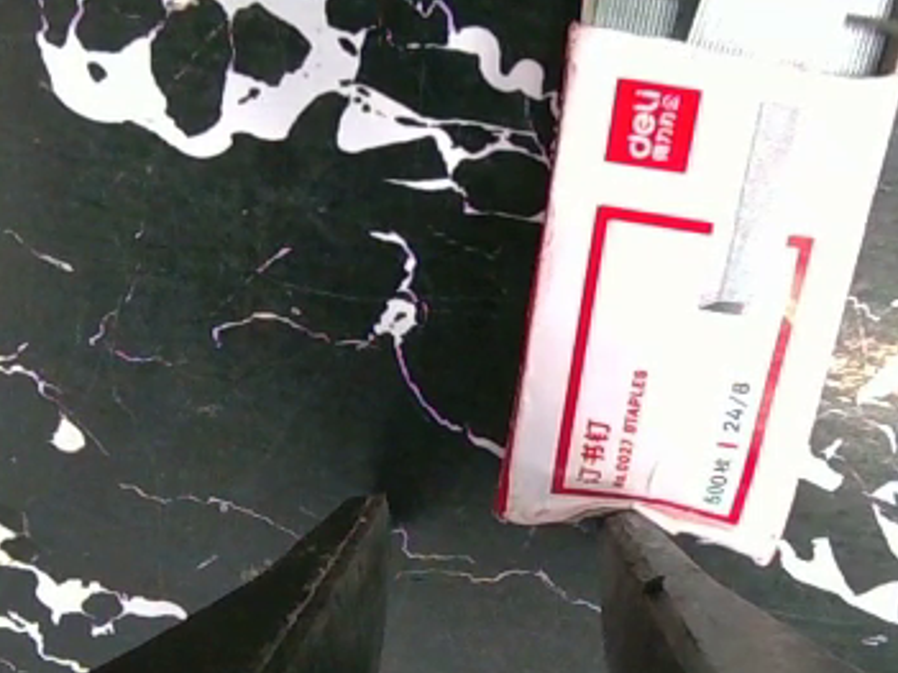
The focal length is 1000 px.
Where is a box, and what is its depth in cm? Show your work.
Position in the image: (735, 67)
Edge pixels: (552, 166), (864, 226)
Apparent span = √((864 − 552)² + (226 − 166)²) = 318 px
True span ≈ 3.8 cm
Depth = focal length × true span / apparent span = 1000 × 3.8 / 318 = 11.9 cm
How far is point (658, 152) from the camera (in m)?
0.119
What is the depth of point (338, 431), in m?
0.152
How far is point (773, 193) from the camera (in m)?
0.120
